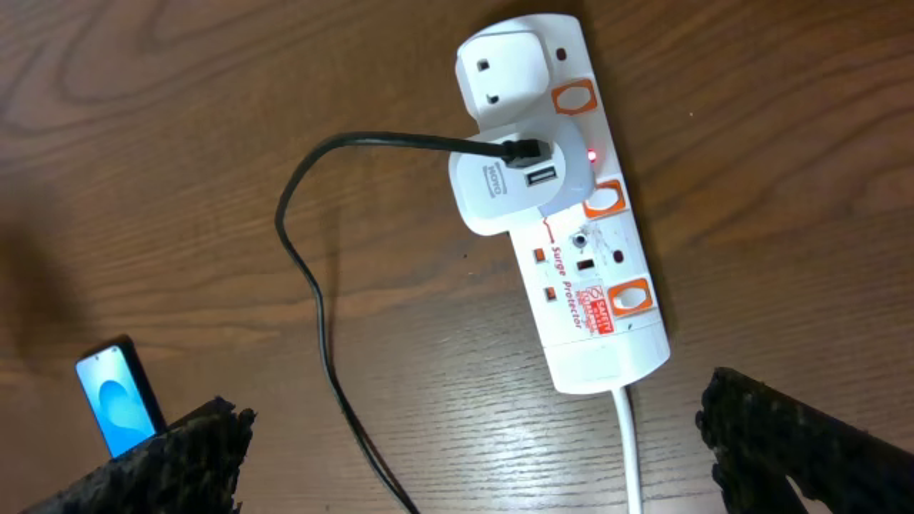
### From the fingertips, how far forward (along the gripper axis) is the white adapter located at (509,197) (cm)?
14.1 cm

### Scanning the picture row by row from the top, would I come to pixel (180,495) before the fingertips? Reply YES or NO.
NO

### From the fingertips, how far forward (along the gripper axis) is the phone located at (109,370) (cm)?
25.2 cm

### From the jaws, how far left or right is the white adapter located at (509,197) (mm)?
26 mm right

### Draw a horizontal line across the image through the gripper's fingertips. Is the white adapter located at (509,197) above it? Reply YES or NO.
YES

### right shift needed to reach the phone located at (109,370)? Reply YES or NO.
NO

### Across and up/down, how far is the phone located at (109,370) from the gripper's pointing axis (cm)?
30.5 cm left, then 19.0 cm down

